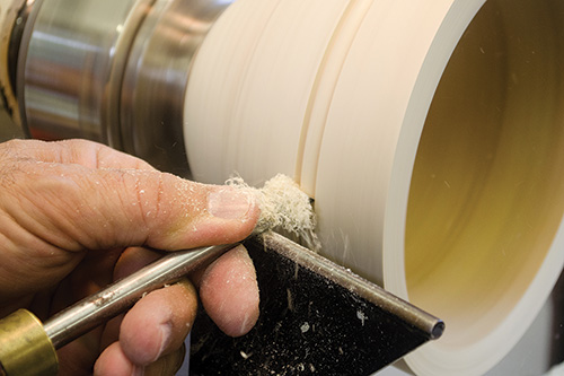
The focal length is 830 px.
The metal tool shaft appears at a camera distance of 0.279 meters.
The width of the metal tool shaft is 0.009 meters.
